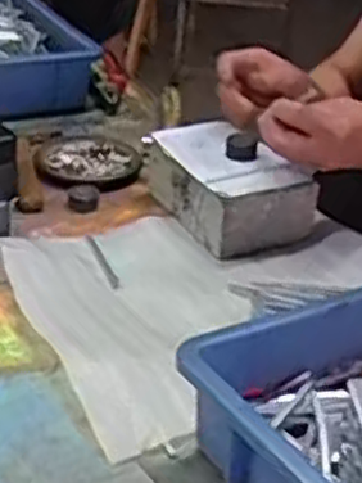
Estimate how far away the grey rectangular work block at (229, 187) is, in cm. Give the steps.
Edges: (144, 139), (303, 238)
Physical size ≈ 17.9 cm
Apparent size = √((303 - 144)² + (238 - 139)²) = 187 px
Focal length ≈ 900 px
Distance = focal length × physical size / apparent size = 900 × 17.9 / 187 = 86.1 cm
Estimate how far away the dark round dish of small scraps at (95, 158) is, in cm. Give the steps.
Edges: (35, 156), (142, 165)
Physical size ≈ 11.7 cm
Apparent size = √((142 - 35)² + (165 - 156)²) = 107 px
Distance = focal length × physical size / apparent size = 900 × 11.7 / 107 = 98.4 cm
